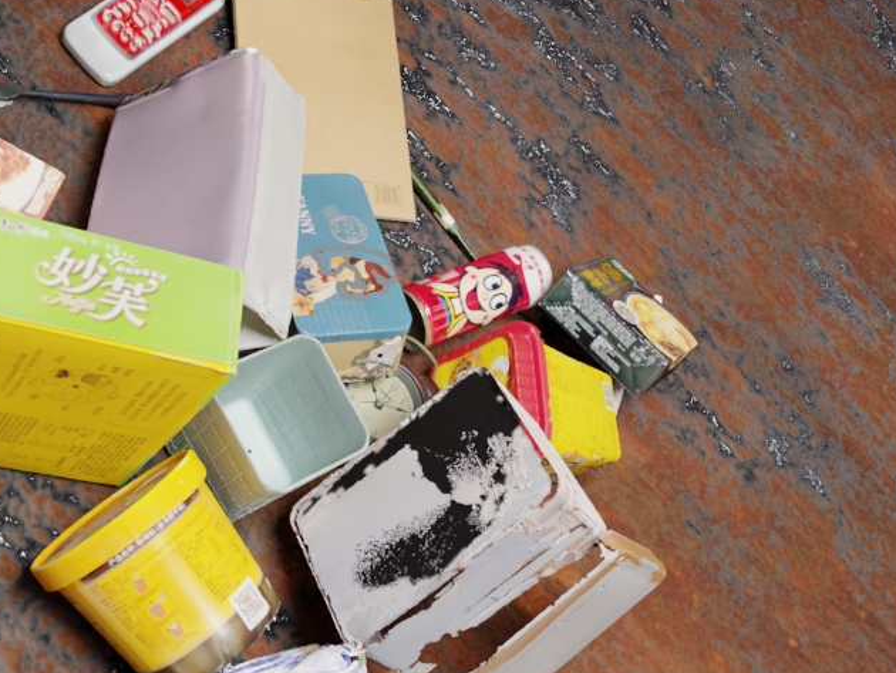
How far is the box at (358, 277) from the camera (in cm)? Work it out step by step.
Edges: (349, 174), (349, 382)
True size: about 15.4 cm
Size in pixels = 382 - 174 = 208 px
Focal length: about 1310 px
Depth = focal length * true size / size in pixels = 1310 * 15.4 / 208 = 97.0 cm
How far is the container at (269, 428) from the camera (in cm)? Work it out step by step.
Edges: (168, 451), (331, 362)
True size: about 12.5 cm
Size in pixels = sqrt((331 - 168)^2 + (451 - 362)^2) = 186 px
Depth = focal length * true size / size in pixels = 1310 * 12.5 / 186 = 88.0 cm
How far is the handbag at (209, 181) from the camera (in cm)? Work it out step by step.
Edges: (241, 48), (241, 351)
True size: about 21.2 cm
Size in pixels = 351 - 48 = 303 px
Depth = focal length * true size / size in pixels = 1310 * 21.2 / 303 = 91.7 cm
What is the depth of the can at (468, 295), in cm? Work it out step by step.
Edges: (417, 315), (550, 265)
True size: about 11.5 cm
Size in pixels = sqrt((550 - 417)^2 + (315 - 265)^2) = 142 px
Depth = focal length * true size / size in pixels = 1310 * 11.5 / 142 = 106.1 cm
